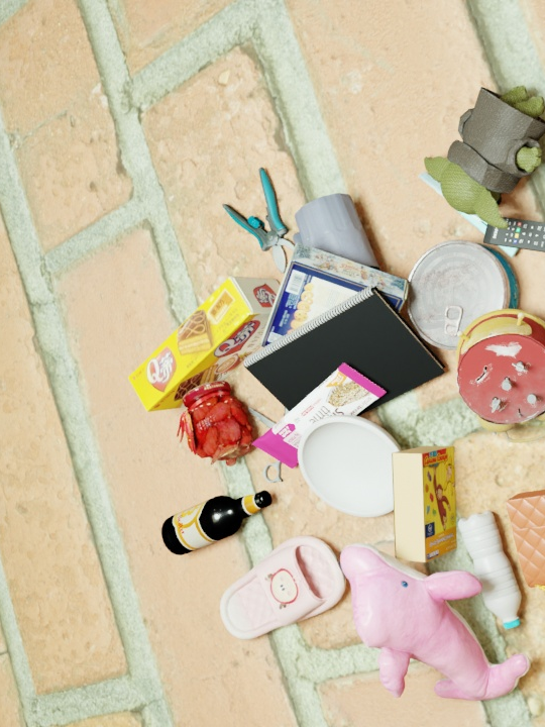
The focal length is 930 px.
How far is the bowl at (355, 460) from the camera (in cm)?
117.8
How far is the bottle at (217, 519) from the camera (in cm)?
130.8
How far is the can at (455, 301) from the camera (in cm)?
110.8
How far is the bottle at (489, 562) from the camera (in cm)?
109.7
